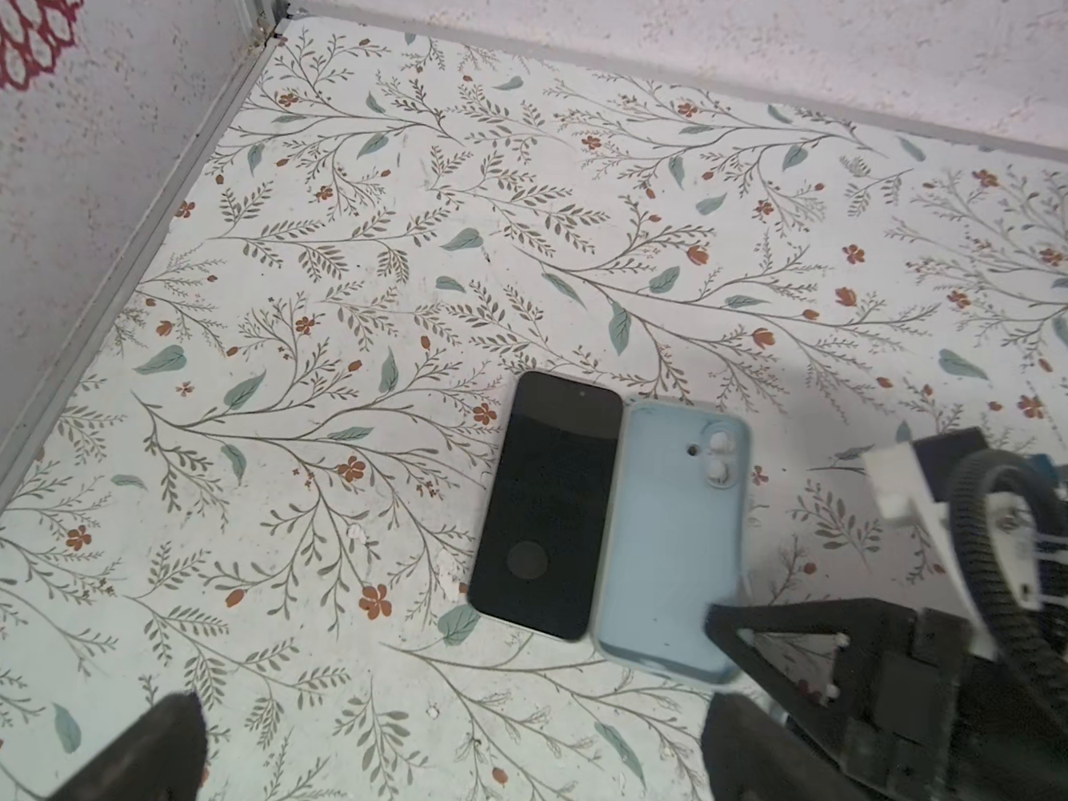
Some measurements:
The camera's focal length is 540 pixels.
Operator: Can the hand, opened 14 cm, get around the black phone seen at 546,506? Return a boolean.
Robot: True
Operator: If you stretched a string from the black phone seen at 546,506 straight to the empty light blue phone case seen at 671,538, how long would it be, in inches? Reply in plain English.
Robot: As the crow flies, the black phone seen at 546,506 to the empty light blue phone case seen at 671,538 is 3 in.
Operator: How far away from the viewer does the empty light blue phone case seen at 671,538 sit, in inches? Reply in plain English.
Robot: The empty light blue phone case seen at 671,538 is at a depth of 12 in.
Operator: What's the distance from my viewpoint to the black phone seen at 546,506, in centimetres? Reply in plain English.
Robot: The camera sees the black phone seen at 546,506 at a depth of 32 cm.
